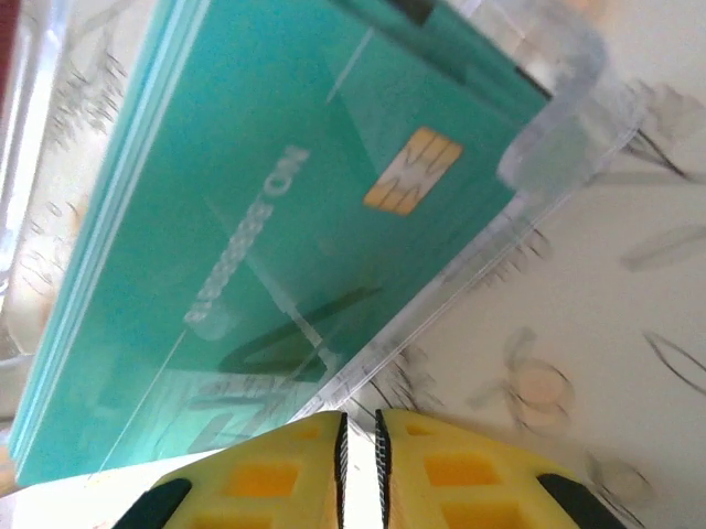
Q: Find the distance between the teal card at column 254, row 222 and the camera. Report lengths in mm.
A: 53 millimetres.
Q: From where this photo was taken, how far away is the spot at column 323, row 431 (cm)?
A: 7.9 centimetres.
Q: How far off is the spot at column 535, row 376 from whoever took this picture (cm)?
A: 7.5 centimetres.
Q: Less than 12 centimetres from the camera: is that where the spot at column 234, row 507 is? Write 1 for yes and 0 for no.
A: 1
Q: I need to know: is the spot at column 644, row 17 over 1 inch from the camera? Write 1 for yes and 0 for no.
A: 1
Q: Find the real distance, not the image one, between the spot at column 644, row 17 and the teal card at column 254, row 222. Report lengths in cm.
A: 5.8 centimetres.
